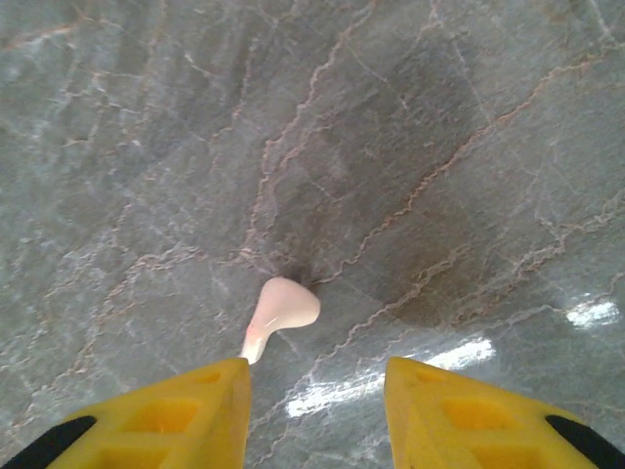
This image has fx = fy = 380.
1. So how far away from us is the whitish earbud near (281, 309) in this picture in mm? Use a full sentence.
The distance between the lens and the whitish earbud near (281, 309) is 100 mm.
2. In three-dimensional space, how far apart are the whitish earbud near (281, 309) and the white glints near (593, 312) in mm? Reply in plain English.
Straight-line distance, the whitish earbud near (281, 309) to the white glints near (593, 312): 77 mm.
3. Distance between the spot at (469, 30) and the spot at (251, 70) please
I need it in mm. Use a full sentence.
The vector from the spot at (469, 30) to the spot at (251, 70) has a length of 49 mm.
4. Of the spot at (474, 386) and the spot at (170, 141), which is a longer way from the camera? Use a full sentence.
As for the spot at (474, 386) and the spot at (170, 141), the farther away is the spot at (170, 141).
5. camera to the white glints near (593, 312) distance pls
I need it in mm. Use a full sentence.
In this image, the depth of the white glints near (593, 312) is roughly 93 mm.
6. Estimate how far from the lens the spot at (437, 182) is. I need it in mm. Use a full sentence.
The spot at (437, 182) lies at roughly 90 mm from the camera.
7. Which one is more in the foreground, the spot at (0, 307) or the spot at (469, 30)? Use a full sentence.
In this photo, of the spot at (0, 307) and the spot at (469, 30), the one closer to the camera is the spot at (469, 30).
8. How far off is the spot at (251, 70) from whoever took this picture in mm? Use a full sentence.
From the look of it, the spot at (251, 70) is 91 mm from the camera.
